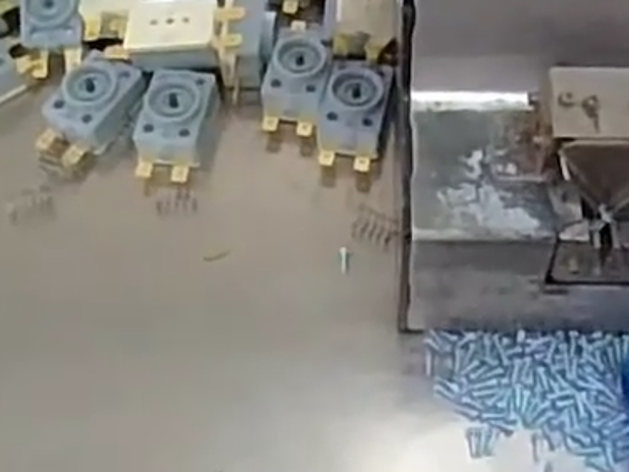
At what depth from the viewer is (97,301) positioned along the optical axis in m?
0.397

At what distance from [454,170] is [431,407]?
0.093 metres

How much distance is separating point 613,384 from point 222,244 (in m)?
0.156

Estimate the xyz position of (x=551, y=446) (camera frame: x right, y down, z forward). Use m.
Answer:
(0.083, 0.072, 0.355)

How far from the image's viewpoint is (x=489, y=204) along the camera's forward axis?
31.0 cm

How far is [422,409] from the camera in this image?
363 mm

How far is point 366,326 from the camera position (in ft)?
1.255

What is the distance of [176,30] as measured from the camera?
0.415m

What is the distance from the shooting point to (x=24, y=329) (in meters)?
0.398

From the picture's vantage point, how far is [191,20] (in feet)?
1.368

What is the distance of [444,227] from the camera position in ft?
1.009

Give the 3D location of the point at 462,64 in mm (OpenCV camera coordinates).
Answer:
(51, -59, 336)

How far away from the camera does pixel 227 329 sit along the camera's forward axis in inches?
15.14

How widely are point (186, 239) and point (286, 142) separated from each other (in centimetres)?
6.3

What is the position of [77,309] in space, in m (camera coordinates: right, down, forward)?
(-0.091, 0.027, 0.397)

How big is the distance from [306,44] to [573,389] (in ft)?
0.581
